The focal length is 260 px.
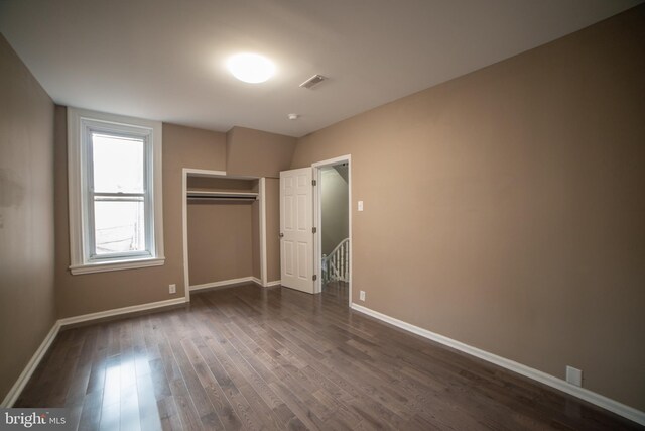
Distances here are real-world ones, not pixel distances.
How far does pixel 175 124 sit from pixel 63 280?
2.40 m

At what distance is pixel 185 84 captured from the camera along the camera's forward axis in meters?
2.60

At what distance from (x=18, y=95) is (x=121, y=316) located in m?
2.64

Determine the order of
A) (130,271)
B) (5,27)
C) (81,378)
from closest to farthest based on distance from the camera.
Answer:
(5,27) → (81,378) → (130,271)

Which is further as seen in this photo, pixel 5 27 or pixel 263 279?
pixel 263 279

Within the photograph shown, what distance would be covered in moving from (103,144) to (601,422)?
549 centimetres

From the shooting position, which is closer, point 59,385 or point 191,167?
point 59,385

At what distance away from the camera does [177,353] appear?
251cm

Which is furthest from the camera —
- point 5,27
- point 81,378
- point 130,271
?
point 130,271

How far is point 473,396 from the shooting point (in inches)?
74.9

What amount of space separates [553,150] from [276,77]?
2.41m

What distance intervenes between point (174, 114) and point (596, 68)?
4.16m

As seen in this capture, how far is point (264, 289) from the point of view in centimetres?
460

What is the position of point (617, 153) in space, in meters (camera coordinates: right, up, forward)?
(1.95, 0.41, 1.72)

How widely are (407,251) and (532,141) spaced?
1518 millimetres

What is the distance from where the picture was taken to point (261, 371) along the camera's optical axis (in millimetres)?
2207

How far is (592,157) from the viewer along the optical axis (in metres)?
1.82

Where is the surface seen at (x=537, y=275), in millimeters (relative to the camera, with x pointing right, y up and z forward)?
(1697, -469, 2055)

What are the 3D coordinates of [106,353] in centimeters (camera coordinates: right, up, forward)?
(-210, -134, 253)

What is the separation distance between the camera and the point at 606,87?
176 cm

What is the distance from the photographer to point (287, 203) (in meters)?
4.65

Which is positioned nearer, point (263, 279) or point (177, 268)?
point (177, 268)

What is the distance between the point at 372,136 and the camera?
3.33 m
